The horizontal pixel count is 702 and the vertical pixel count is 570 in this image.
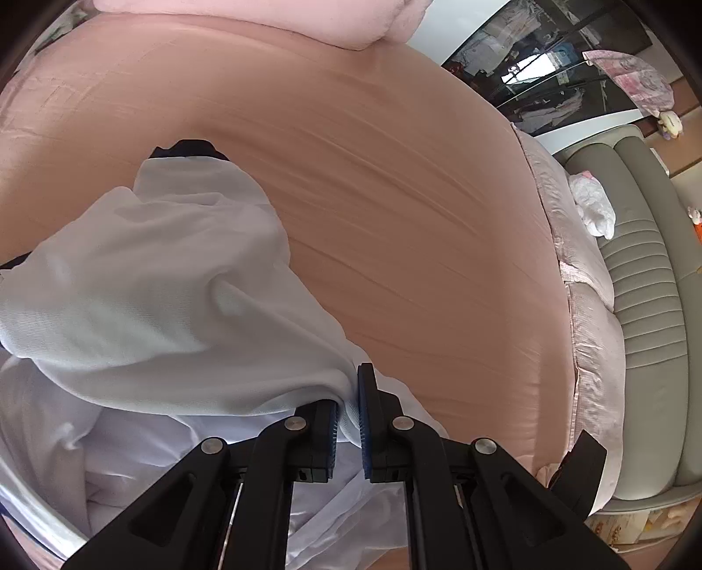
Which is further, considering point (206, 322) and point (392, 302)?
point (392, 302)

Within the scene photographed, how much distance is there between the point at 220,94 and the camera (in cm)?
21.7

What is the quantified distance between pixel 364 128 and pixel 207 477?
36.3cm

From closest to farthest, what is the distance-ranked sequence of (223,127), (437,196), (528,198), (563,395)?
1. (223,127)
2. (437,196)
3. (563,395)
4. (528,198)

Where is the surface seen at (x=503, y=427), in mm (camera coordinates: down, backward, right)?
(158, -273, 198)

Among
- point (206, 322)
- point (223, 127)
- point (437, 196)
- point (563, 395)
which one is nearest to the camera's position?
point (206, 322)

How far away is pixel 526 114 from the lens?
118.3 centimetres

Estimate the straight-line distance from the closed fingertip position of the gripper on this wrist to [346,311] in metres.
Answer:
0.091

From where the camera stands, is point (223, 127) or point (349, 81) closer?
point (223, 127)

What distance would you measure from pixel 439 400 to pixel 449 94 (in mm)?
671

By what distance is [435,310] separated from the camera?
262 millimetres

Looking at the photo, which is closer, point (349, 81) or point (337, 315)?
point (337, 315)

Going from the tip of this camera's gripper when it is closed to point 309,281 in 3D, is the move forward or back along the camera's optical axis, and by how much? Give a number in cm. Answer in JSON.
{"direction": "forward", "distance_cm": 8.0}

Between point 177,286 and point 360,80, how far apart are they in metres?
0.434

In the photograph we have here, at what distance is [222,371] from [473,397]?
10.04 inches

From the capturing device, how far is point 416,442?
0.226ft

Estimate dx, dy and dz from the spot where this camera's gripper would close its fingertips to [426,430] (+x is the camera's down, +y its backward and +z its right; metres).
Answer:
(0.005, 0.057, 0.025)

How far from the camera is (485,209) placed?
370 mm

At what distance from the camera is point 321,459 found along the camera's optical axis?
2.71 inches

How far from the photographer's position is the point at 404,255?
26.2 centimetres

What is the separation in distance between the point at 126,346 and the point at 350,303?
0.545 ft

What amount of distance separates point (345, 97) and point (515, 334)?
40.6 cm

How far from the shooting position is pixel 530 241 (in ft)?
1.417

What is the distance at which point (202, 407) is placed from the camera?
101 millimetres

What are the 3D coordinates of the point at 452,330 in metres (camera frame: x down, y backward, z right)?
(0.031, -0.266, 0.109)

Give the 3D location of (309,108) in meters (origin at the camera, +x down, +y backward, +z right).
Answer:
(-0.232, -0.266, -0.044)

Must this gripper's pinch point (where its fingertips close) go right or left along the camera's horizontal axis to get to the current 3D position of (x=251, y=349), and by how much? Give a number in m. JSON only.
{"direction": "left", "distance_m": 0.042}
